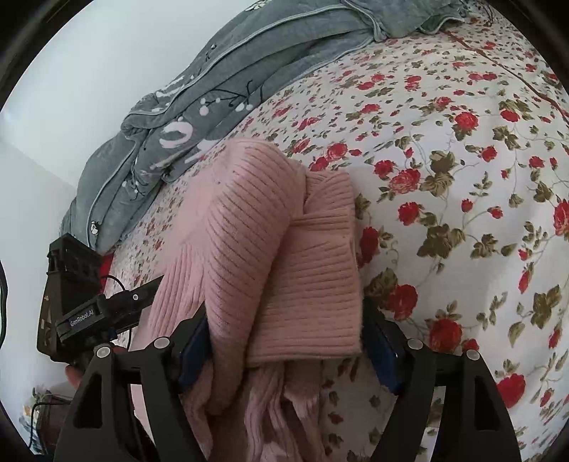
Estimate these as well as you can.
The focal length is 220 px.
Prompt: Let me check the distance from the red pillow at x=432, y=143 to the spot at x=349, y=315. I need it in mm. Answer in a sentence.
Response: I don't see any red pillow in this image.

